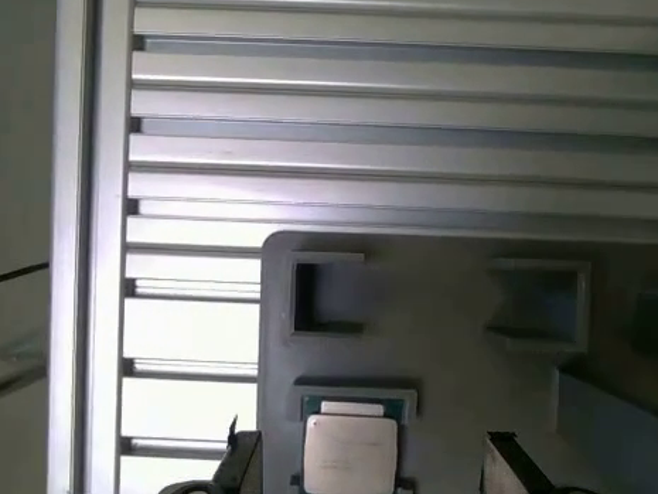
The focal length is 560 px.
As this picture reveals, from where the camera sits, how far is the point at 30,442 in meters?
1.102

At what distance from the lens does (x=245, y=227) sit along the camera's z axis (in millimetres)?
274

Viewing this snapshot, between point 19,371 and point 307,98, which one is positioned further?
point 19,371

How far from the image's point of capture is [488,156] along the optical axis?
0.273 meters

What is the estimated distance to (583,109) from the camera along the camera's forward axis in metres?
0.273

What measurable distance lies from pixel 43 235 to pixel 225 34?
978 millimetres

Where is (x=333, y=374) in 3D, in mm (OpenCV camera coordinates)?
(2, 61, 265)

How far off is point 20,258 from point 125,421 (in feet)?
3.205

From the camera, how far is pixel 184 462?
27.3 cm

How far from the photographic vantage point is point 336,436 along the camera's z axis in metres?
0.250

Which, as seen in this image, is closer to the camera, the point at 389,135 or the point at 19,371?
the point at 389,135

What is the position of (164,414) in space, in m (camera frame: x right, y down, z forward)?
(-0.082, 0.083, 0.273)

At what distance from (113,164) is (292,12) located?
0.114 meters

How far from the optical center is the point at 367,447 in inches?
9.85

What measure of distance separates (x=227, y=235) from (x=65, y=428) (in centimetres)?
12.5

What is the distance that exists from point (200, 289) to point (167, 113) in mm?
87

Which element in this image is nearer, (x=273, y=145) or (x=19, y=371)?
(x=273, y=145)

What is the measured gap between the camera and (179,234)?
0.901ft

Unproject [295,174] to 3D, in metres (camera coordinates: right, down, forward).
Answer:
(-0.017, -0.035, 0.274)

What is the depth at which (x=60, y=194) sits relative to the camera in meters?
0.274

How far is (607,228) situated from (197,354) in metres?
0.210
